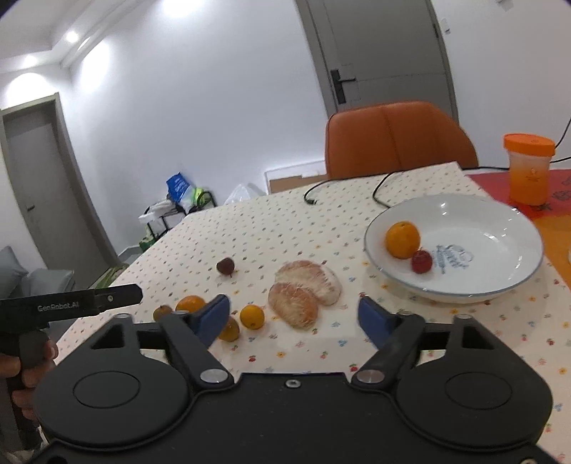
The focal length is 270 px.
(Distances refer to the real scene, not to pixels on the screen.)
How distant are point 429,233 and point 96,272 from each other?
291.0cm

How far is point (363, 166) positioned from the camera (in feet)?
2.121

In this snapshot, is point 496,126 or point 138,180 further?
point 138,180

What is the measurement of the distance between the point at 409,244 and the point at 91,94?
287.0cm

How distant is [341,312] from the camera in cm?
24.5

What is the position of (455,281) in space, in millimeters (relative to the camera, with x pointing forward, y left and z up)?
(227, -160, -45)

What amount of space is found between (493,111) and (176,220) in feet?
7.679

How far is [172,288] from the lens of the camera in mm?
362

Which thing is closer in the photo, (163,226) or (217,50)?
(217,50)

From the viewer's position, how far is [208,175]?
1.939 m

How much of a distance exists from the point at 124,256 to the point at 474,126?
3229mm

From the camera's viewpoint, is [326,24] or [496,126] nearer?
[496,126]

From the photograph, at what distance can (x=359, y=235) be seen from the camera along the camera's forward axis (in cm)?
36.3

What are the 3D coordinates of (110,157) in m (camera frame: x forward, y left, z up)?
(2.025, 1.746, 0.754)

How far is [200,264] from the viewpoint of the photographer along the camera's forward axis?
41.1 centimetres

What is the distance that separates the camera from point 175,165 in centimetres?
195.1

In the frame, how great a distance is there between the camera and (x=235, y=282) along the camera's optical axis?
0.340 meters
